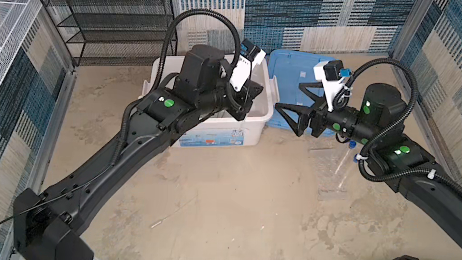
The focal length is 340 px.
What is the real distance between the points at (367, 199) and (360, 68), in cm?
45.5
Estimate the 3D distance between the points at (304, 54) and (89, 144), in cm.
80.2
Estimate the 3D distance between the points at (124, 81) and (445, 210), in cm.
96.6
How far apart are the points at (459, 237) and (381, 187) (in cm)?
44.8
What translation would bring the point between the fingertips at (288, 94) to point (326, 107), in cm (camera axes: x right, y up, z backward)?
5.6, -2.3, 8.6
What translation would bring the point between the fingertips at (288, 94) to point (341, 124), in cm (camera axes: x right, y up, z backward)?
8.2, -5.5, 9.0
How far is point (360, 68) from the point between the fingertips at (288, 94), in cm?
16.9
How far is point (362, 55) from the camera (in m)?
1.28
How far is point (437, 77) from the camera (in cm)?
106.4
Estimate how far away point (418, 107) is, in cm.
115.2
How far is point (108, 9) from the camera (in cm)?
111.6
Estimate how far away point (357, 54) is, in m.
1.29
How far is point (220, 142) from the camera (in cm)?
97.0
